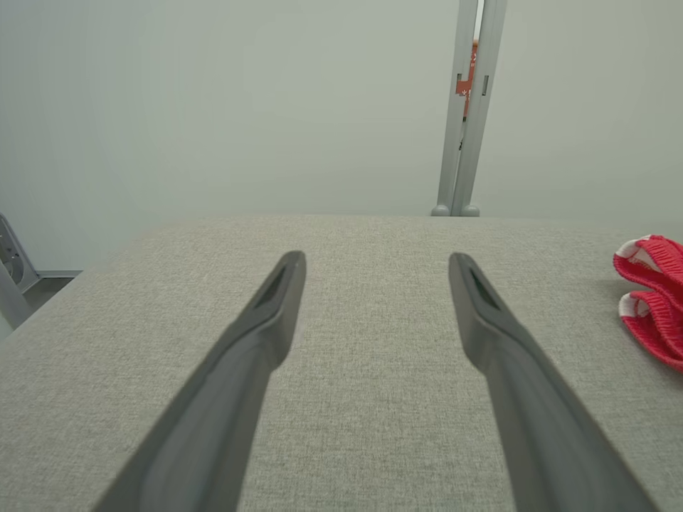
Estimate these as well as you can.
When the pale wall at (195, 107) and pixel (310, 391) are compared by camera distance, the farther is the pale wall at (195, 107).
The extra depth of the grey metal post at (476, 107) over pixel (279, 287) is 53.6 cm.
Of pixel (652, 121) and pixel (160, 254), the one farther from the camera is pixel (652, 121).
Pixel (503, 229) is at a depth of 38.5 cm.
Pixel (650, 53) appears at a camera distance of 54.5 cm.
